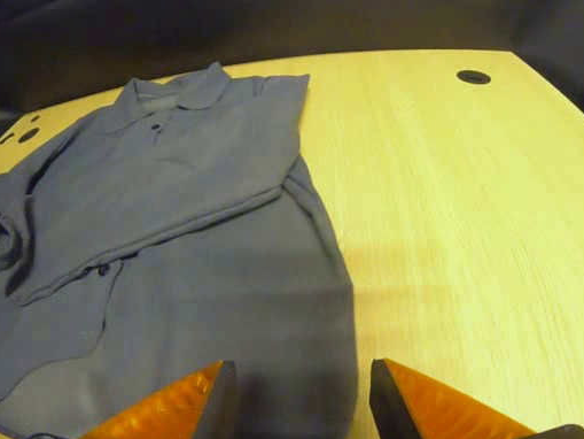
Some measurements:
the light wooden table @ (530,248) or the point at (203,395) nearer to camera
The point at (203,395)
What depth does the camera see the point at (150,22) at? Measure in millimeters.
Around 507 millimeters
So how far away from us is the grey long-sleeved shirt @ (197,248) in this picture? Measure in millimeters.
Around 313 millimeters
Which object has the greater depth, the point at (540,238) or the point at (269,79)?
The point at (269,79)
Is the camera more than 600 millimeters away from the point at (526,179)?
No
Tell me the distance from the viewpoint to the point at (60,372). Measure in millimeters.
Around 233 millimeters
